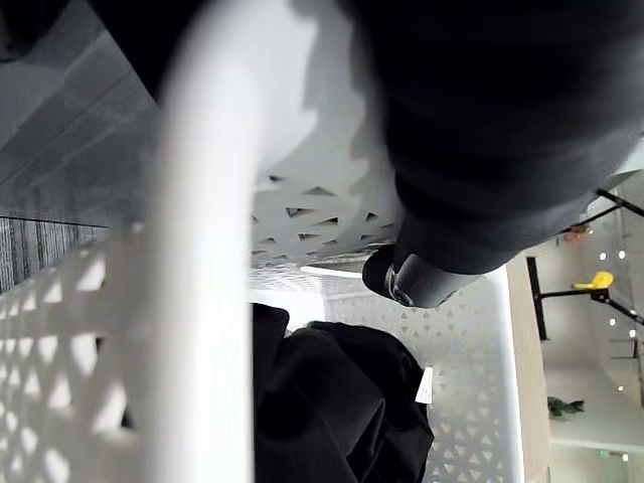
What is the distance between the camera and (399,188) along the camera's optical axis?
0.077 m

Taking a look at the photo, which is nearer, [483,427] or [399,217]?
[399,217]

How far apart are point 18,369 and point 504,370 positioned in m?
0.255

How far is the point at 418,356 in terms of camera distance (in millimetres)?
248

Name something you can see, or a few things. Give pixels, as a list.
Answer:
- black garment [331,401]

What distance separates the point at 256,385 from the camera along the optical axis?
0.111 m

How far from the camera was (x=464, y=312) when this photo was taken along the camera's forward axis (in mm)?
229

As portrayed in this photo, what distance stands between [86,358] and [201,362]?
40 millimetres

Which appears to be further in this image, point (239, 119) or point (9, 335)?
point (9, 335)

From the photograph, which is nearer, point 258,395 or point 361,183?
point 361,183

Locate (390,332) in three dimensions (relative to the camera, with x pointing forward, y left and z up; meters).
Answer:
(0.265, -0.054, -0.071)

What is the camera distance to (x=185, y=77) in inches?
2.01

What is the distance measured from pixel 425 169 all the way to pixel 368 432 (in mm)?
150

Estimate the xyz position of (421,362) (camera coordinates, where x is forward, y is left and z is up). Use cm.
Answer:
(24.5, -7.4, -9.0)

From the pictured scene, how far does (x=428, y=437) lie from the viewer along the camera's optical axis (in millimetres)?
214

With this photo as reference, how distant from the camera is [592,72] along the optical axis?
0.041 metres

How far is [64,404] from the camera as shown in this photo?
0.240 ft

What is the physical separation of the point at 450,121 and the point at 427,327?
22.0 centimetres
